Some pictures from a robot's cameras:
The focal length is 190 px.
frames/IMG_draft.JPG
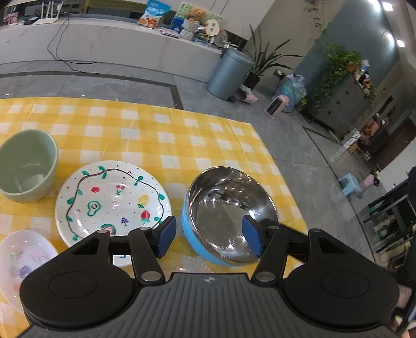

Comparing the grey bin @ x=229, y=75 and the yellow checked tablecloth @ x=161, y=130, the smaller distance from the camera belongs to the yellow checked tablecloth.
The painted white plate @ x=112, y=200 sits 0.7 ft from the camera.
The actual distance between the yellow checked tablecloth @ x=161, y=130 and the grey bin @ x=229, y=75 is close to 4.1 ft.
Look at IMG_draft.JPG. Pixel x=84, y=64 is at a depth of 3.4 ft.
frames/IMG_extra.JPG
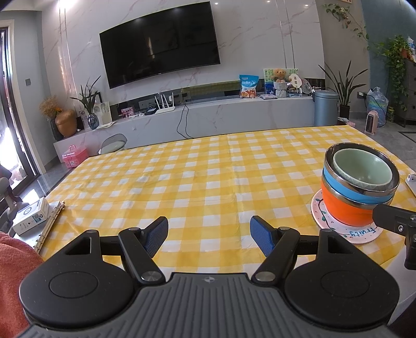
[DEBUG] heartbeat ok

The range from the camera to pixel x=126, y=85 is 6.3 ft.
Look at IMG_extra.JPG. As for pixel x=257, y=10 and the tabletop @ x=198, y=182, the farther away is pixel x=257, y=10.
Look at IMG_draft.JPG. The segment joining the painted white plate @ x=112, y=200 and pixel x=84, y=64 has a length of 4.7 ft.
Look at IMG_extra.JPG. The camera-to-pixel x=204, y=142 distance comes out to 2.2 ft.
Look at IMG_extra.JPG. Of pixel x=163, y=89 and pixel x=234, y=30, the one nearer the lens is pixel x=234, y=30.
